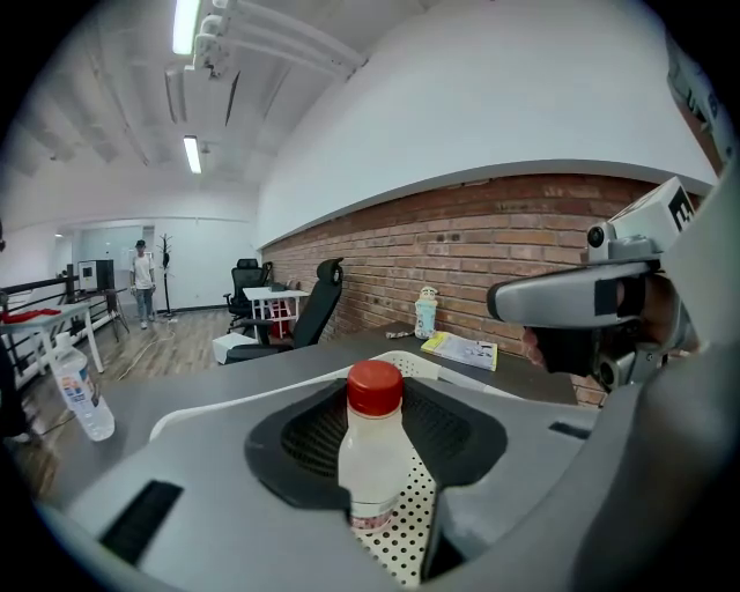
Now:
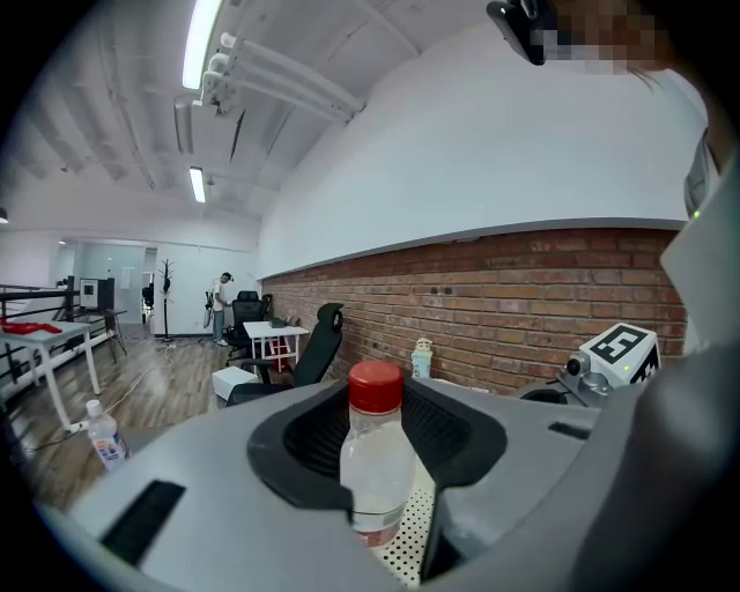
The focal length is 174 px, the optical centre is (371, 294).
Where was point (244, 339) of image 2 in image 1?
[245, 306]
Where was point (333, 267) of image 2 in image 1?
[334, 224]
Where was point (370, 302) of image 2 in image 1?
[372, 256]
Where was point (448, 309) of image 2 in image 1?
[454, 257]
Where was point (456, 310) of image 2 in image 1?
[463, 257]
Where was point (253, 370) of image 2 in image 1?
[254, 335]
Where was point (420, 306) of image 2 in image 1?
[424, 256]
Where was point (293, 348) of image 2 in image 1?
[293, 311]
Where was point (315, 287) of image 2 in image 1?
[315, 247]
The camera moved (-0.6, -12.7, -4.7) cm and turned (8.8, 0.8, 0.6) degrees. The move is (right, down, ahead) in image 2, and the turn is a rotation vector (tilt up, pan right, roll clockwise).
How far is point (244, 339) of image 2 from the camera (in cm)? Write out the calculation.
Same point in image 1: (245, 306)
Lens distortion: too large to triangulate
Estimated depth: about 222.0 cm
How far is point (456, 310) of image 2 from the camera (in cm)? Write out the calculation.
Same point in image 1: (463, 257)
Lens distortion: too large to triangulate
Estimated depth: about 75.8 cm
